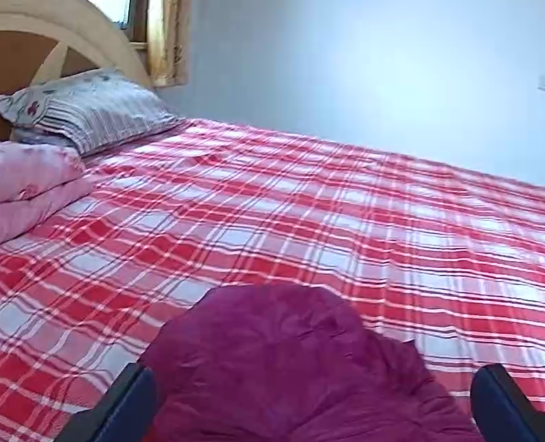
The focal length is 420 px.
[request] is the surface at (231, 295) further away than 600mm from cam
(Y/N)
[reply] N
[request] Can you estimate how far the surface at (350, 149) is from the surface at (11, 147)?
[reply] 109.1cm
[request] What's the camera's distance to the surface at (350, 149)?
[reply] 143.4cm
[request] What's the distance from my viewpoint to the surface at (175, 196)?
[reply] 82.0cm
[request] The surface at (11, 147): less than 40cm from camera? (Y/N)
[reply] N
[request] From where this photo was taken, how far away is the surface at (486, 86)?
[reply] 204.2cm
